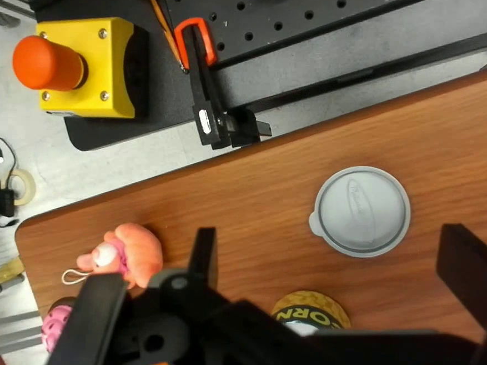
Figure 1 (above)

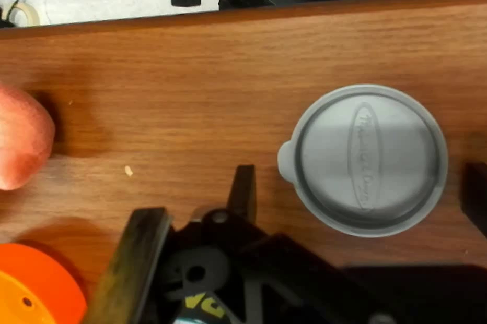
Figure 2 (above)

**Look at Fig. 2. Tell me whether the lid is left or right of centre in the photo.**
right

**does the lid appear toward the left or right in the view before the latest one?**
right

